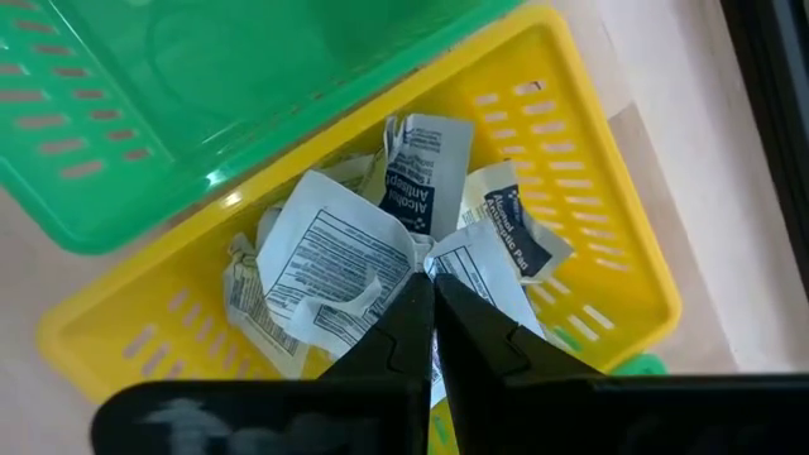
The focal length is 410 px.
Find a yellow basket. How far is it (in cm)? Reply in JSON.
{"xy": [142, 329], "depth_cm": 12.4}
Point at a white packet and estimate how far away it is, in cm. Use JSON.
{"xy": [425, 177], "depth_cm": 12.9}
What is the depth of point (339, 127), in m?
0.106
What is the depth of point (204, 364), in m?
0.140
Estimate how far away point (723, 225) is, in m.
0.209
